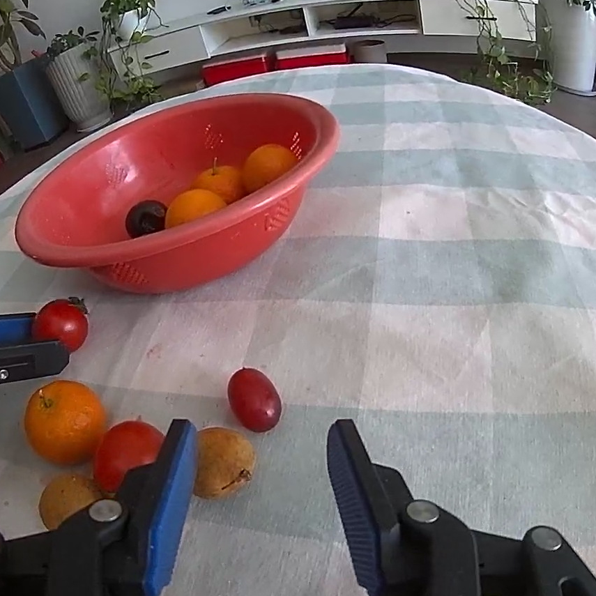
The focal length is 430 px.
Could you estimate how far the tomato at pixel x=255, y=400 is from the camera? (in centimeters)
15.8
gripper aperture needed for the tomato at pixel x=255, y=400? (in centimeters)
1.8
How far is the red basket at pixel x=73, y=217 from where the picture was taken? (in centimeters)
26.1
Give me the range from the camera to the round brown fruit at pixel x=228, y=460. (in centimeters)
13.8
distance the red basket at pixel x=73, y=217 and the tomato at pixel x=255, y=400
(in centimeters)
18.8
